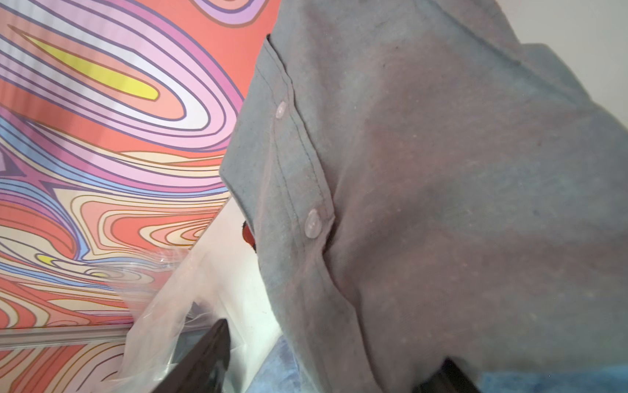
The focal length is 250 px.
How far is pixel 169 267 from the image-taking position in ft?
2.211

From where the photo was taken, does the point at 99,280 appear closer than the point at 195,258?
No

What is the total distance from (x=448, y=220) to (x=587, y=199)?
37mm

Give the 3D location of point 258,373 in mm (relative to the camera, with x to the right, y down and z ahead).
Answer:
(-55, 165, 252)

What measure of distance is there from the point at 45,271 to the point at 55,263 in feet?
0.114

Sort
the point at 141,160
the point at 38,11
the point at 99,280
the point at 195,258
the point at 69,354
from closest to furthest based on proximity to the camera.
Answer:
the point at 38,11 → the point at 141,160 → the point at 195,258 → the point at 99,280 → the point at 69,354

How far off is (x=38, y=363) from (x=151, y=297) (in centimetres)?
28.3

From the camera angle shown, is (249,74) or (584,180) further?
(249,74)

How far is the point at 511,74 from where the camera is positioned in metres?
0.096

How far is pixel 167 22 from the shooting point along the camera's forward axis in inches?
12.62

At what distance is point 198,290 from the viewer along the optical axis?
505mm

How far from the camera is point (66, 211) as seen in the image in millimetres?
472

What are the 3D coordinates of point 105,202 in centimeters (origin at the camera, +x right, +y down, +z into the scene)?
(-40.1, 1.0, 48.1)

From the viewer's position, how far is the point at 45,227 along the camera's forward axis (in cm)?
48.2

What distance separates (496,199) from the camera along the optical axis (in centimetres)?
8.2

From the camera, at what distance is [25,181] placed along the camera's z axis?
412 mm

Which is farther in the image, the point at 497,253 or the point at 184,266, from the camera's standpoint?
the point at 184,266

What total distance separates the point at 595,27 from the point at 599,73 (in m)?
0.035

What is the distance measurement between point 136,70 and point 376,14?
0.351 meters

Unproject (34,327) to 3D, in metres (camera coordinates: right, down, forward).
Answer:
(-0.750, 0.328, 0.678)

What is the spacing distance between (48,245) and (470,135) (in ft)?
2.436

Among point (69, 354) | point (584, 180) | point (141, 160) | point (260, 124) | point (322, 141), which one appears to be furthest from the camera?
point (69, 354)

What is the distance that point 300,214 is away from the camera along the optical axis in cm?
14.1
